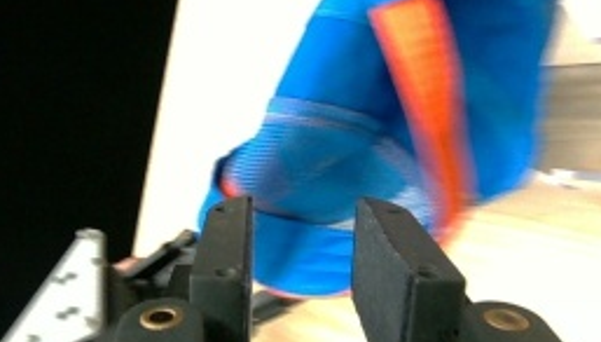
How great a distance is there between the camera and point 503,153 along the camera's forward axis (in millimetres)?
173

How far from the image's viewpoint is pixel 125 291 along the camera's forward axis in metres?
0.299

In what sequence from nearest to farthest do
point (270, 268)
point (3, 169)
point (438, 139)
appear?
point (438, 139)
point (270, 268)
point (3, 169)

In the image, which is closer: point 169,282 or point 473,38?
point 473,38

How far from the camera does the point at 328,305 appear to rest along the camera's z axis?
362 millimetres

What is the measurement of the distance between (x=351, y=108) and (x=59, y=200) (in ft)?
3.634

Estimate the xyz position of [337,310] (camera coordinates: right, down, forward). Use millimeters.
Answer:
(26, 98, 355)

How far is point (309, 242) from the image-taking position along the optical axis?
8.09 inches

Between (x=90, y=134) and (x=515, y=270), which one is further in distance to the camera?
(x=90, y=134)

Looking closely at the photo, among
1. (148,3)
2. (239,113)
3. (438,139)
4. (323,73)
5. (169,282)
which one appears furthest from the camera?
(148,3)

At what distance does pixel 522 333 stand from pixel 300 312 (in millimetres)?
328

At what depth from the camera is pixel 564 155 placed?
262 millimetres

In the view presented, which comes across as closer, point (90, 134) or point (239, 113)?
point (239, 113)

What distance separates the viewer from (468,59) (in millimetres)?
164

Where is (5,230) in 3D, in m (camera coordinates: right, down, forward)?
(-0.653, 0.131, 1.067)

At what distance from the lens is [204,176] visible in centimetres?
52.0

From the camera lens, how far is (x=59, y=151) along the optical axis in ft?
3.647

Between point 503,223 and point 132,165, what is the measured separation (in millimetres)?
1071

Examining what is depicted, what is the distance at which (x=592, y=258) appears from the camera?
0.798 feet

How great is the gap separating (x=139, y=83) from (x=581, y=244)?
1.107 meters

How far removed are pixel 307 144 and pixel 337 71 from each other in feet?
0.089

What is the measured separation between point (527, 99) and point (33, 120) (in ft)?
3.677

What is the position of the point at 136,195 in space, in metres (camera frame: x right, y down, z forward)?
(-0.407, 0.061, 1.232)
